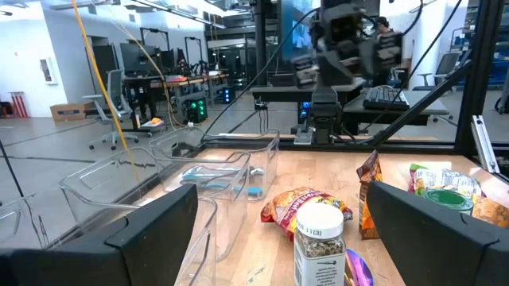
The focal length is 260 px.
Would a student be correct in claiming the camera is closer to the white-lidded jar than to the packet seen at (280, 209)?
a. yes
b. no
a
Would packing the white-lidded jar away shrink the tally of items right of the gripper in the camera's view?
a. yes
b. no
a
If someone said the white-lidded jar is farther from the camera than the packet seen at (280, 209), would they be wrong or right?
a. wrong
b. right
a
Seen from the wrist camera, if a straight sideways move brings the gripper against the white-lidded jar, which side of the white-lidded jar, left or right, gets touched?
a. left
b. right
a
